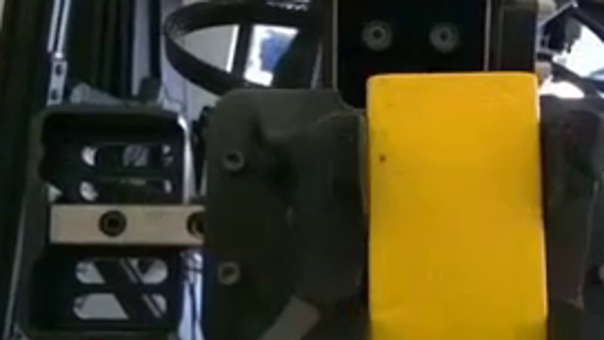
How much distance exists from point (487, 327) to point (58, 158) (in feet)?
0.415

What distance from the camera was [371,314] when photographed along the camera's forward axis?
0.096m

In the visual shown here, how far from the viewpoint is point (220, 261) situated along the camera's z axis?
0.159 metres

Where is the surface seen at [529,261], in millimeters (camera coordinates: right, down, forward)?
(31, 12, 94)

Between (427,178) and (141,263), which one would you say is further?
(141,263)

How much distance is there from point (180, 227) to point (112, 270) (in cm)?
2.0

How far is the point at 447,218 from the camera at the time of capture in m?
0.097

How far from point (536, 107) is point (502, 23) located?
0.371ft

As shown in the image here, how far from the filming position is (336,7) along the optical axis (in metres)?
0.200

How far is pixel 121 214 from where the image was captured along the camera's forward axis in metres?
0.180

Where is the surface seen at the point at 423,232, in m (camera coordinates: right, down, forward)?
(0.017, 0.009, 0.098)

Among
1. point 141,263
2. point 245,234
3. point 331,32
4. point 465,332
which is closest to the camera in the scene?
point 465,332

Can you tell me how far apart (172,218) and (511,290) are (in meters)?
0.103

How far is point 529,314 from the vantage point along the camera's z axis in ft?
0.305

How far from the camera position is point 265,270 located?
0.154m

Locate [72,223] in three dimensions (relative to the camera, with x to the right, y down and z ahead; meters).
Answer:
(-0.054, 0.013, 0.180)

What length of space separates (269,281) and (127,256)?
0.043 metres

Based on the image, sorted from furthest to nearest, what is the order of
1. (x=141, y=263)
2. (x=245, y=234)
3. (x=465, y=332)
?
(x=141, y=263)
(x=245, y=234)
(x=465, y=332)

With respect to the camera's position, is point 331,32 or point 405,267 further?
point 331,32

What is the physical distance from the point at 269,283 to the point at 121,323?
42 millimetres

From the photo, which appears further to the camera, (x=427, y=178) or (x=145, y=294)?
(x=145, y=294)

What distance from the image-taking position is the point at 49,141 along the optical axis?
0.187 metres

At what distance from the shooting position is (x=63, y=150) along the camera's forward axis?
0.187 metres
